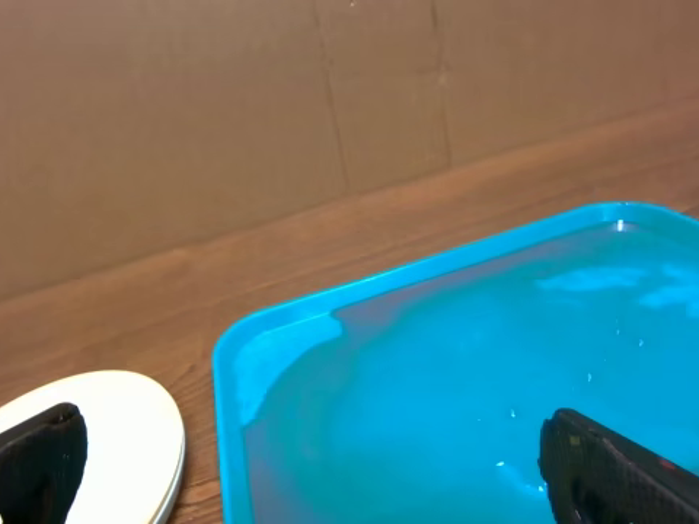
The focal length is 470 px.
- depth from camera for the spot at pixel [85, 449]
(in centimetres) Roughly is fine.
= 9
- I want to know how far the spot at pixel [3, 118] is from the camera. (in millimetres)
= 474
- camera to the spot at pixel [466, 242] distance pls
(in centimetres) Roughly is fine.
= 46
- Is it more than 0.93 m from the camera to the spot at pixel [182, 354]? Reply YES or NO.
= NO.
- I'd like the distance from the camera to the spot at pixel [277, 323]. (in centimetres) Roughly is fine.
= 39
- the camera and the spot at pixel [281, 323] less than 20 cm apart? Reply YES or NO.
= NO.
